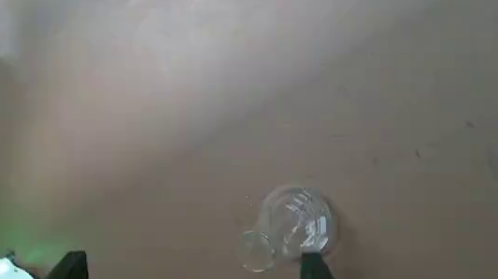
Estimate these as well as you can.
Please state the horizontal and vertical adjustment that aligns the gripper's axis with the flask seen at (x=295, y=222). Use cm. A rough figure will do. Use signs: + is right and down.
(10, 9)
